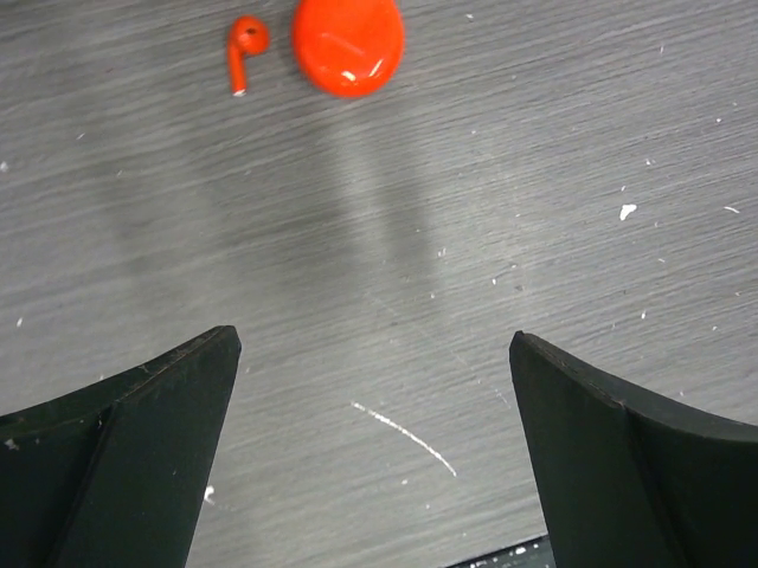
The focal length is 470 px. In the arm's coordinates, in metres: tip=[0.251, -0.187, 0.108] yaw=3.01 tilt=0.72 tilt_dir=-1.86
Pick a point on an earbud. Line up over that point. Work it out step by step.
Earbud: at (249, 34)
Going straight down, the gripper lands at: (348, 287)
Offset right in the image ≈ -0.045 m
Offset up in the image ≈ 0.114 m
Image right, in the arm's axes = (cos(yaw), sin(yaw)) = (cos(3.01), sin(3.01)) = (-0.991, 0.131)
Image up, in the arm's axes = (-sin(yaw), cos(yaw)) = (-0.131, -0.991)
Move = offset right × image right + offset up × image up = -0.045 × (-0.991, 0.131) + 0.114 × (-0.131, -0.991) = (0.030, -0.119) m
Goal = tip + move = (0.251, -0.187) + (0.030, -0.119) = (0.281, -0.306) m
Length of the move = √(0.030² + (-0.119)²) = 0.123 m
Lined up before moving (within 0.02 m)? 0.123 ≥ 0.02, so no
